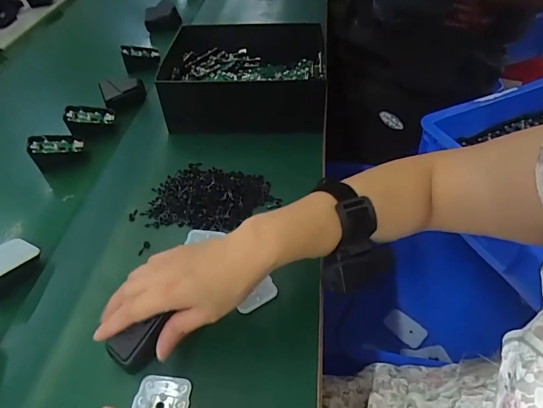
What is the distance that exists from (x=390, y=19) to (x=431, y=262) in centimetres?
45.5

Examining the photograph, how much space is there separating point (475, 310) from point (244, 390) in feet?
1.63

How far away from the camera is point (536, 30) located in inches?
35.45

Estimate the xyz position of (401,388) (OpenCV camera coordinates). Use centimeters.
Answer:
(14.4, 20.4, 43.6)

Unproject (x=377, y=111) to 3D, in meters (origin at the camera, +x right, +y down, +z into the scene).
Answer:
(0.211, -0.183, 0.781)

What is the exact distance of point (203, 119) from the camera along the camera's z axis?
1.820 ft

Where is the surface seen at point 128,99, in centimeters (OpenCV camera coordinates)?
(-22.0, -16.0, 60.6)

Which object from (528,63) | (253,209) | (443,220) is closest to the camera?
(443,220)

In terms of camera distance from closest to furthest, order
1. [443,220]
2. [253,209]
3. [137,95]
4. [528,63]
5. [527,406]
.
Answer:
[527,406], [443,220], [253,209], [137,95], [528,63]

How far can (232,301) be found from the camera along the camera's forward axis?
1.049ft

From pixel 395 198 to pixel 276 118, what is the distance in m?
0.25

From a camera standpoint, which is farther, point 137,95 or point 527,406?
point 137,95

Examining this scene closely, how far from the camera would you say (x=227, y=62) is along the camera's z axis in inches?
24.03

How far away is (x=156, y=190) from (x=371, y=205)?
0.27 meters

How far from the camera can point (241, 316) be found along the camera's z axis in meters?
0.38

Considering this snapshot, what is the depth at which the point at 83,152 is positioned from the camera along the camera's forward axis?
536mm

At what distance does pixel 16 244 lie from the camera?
41.4 cm

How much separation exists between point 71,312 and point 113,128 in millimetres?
290

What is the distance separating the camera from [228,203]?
0.46m

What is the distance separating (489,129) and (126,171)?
0.58 meters

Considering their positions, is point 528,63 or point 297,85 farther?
point 528,63

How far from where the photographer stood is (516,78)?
113.1cm

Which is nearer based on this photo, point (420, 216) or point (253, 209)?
point (420, 216)
